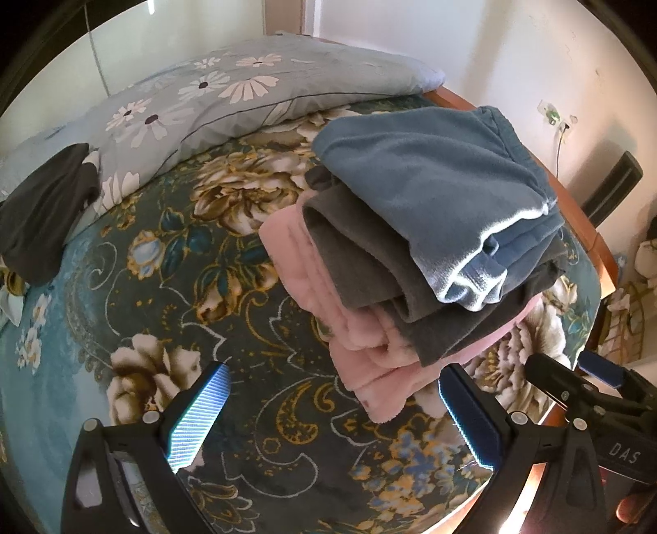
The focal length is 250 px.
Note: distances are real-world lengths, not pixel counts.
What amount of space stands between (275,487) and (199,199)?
36.7 centimetres

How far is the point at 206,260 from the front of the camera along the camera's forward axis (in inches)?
10.55

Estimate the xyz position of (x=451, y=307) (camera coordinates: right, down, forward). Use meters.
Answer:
(0.077, 0.012, 0.151)

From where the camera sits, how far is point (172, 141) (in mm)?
306

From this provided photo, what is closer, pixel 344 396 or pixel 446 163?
pixel 446 163

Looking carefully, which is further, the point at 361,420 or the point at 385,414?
the point at 361,420

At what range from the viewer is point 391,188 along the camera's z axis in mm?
127

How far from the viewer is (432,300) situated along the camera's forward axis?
138 mm

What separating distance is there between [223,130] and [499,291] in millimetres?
443

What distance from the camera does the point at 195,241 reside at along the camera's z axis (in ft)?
0.91

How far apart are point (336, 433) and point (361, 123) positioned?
0.845 ft

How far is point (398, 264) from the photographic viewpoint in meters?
0.13

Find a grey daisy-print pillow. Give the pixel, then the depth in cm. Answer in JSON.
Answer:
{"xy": [246, 90], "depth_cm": 34.8}

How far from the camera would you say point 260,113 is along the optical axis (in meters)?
0.34

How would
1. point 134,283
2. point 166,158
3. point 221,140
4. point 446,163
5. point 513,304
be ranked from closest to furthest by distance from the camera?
point 446,163, point 513,304, point 134,283, point 166,158, point 221,140

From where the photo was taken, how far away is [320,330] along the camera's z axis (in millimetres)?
242

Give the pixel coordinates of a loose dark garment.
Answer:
(41,214)

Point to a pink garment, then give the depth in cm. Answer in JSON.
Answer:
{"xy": [329, 312], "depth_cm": 18.2}

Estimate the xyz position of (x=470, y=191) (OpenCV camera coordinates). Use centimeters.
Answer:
(7.4, -5.2, 11.3)

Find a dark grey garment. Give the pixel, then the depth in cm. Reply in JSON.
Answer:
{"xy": [361, 263], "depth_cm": 15.0}

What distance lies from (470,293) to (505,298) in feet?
0.33
